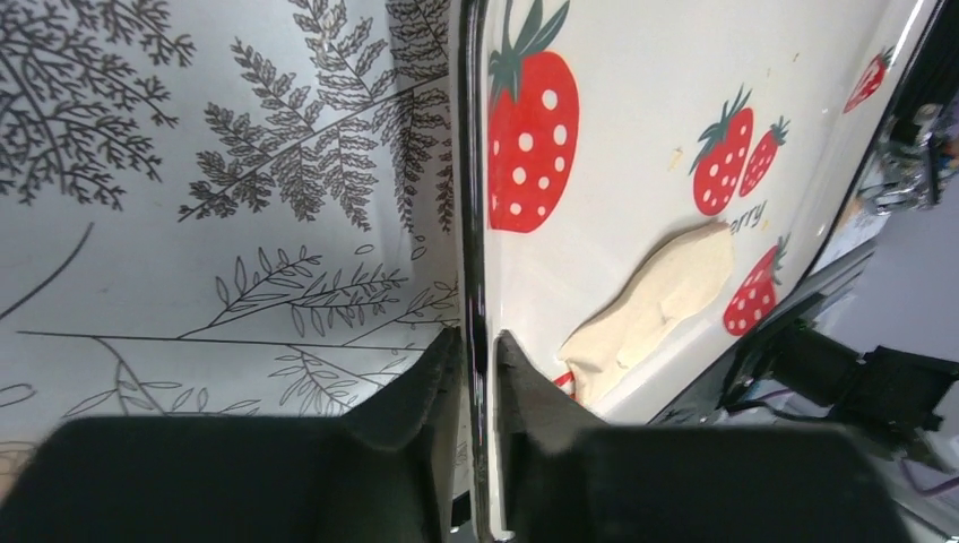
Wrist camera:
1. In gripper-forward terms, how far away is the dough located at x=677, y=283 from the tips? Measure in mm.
72 mm
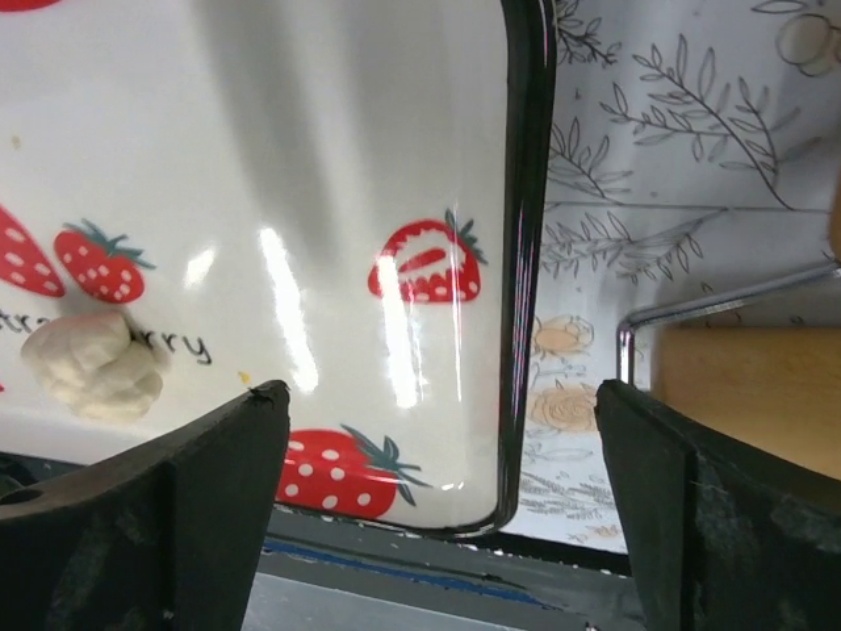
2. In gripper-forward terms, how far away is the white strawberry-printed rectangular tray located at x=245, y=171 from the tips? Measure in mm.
48 mm
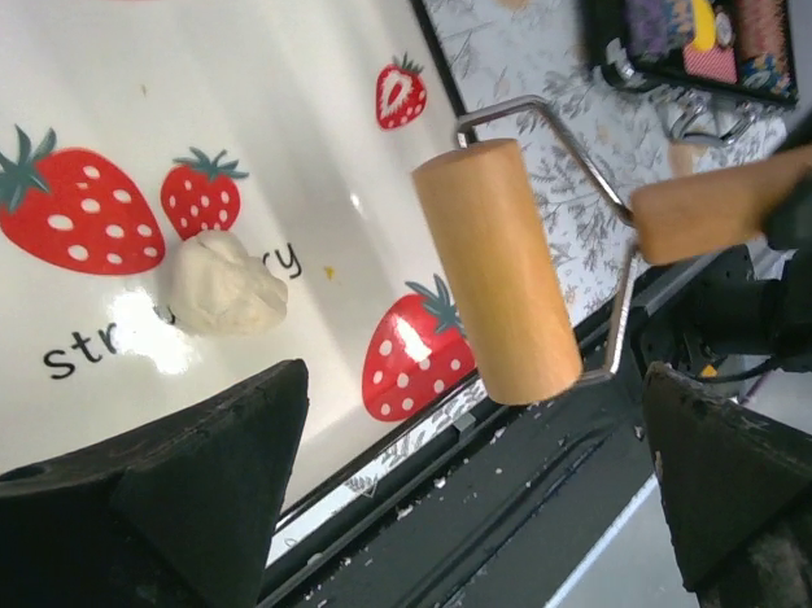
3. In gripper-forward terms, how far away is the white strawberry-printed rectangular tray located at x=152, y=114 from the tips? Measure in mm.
127 mm
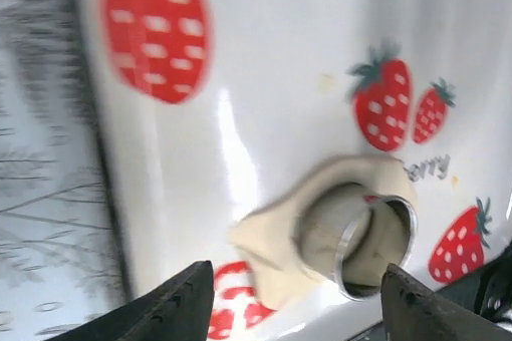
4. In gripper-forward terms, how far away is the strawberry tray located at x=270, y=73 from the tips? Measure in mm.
91 mm
